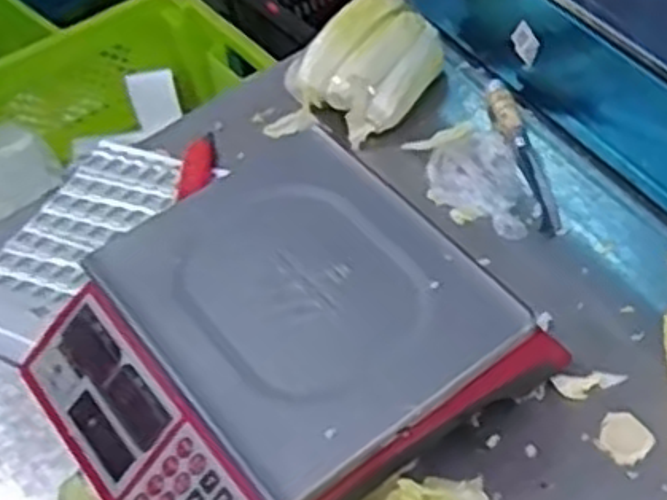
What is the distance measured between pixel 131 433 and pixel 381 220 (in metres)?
0.235

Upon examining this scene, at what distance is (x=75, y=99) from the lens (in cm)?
135.5

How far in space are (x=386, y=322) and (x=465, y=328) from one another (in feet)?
0.193

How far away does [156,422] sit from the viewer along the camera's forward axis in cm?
71.3

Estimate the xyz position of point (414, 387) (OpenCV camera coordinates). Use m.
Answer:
(0.057, 0.093, 0.642)

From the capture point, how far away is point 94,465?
0.734m

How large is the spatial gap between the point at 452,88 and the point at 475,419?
0.397 m

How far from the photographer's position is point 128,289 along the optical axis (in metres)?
0.749

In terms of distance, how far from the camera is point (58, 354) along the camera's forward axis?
78.6 centimetres

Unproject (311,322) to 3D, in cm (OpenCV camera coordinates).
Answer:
(-1.1, 5.3, 70.4)

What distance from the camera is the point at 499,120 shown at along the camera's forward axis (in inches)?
36.45

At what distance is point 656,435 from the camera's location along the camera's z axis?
67.8 centimetres

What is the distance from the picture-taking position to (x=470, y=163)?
0.902m

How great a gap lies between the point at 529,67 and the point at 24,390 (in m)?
0.538

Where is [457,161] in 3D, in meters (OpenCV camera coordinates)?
(0.122, -0.085, 0.907)

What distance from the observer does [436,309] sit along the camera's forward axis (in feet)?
2.235
